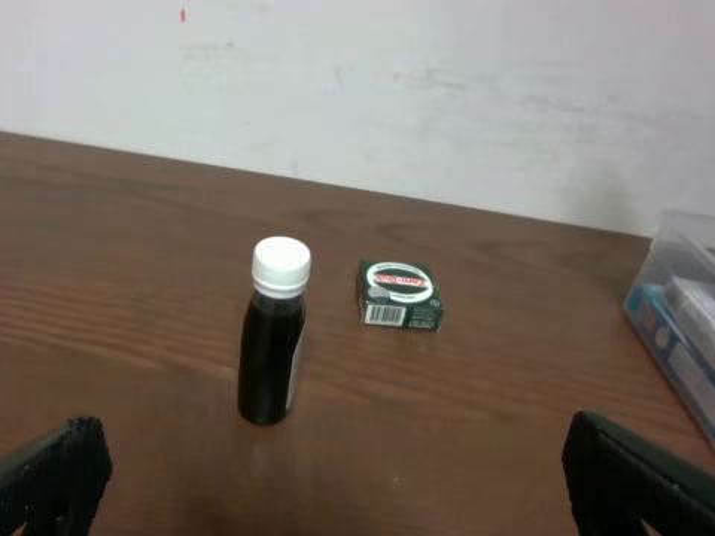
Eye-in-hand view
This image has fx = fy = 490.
Operator: What advance is still needed to bring the fingertips level with the dark green Zam-Buk box located at 399,300? Measure in cm. Round it.
Robot: Approx. 26 cm.
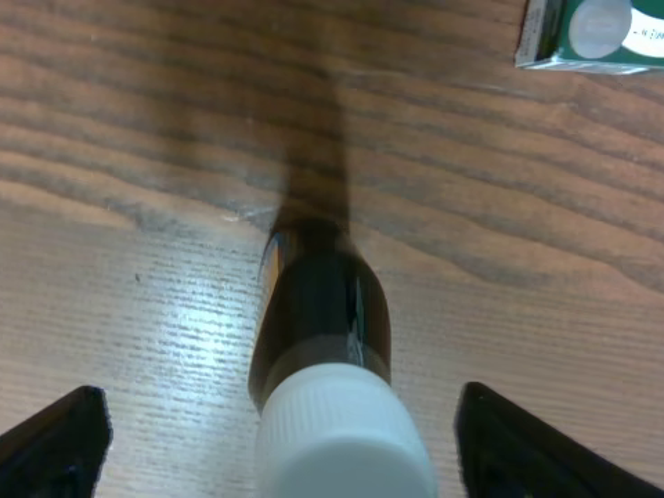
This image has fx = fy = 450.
Operator: What advance is still needed to bring the fingertips level with the dark green Zam-Buk box located at 607,36? Measure in cm. Round it.
Robot: Approx. 8 cm.
